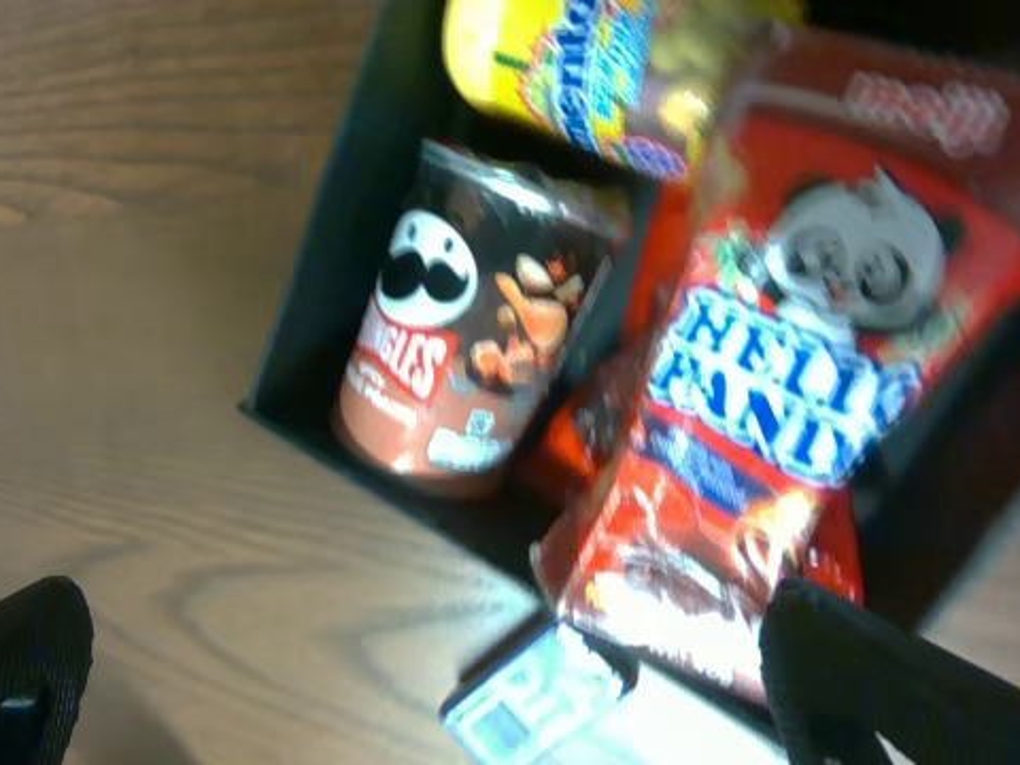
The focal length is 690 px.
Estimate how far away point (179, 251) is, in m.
0.336
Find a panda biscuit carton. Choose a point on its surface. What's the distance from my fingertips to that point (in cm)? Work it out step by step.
Where the fingertips would meet: pixel (421, 632), depth: about 9.5 cm
Panda biscuit carton: pixel (904, 209), depth: about 13.5 cm
Ahead = object depth - fingertip depth = 13.5 - 9.5 = 4.0 cm
Right of the fingertips: about 9.5 cm
Down from the fingertips: about -6.8 cm
Distance = sqrt(ahead^2 + right^2 + down^2) = sqrt(4.0^2 + 9.5^2 + (-6.8)^2) = 12.3 cm
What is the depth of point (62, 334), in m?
0.380
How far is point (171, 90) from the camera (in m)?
0.320
